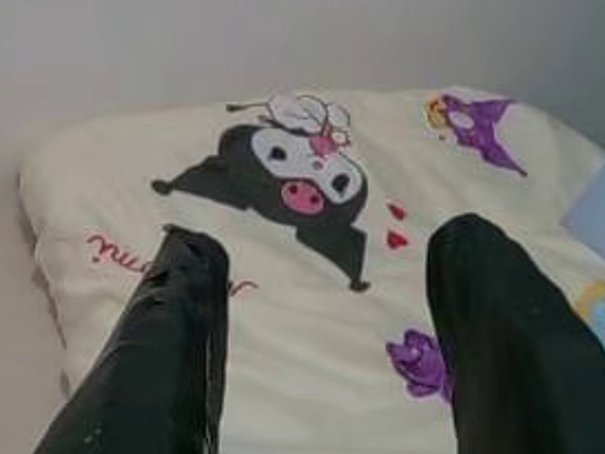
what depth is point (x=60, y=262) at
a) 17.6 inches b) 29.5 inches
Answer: b
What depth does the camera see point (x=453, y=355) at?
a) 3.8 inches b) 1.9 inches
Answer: a
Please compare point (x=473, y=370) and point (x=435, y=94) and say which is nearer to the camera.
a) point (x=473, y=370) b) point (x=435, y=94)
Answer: a
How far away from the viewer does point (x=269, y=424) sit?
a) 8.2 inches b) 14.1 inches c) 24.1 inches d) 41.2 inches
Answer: c
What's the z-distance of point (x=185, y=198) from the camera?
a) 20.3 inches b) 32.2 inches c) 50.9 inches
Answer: b
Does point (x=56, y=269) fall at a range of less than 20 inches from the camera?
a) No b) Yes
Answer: a
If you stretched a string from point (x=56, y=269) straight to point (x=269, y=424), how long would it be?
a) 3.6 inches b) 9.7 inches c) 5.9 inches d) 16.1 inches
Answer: b
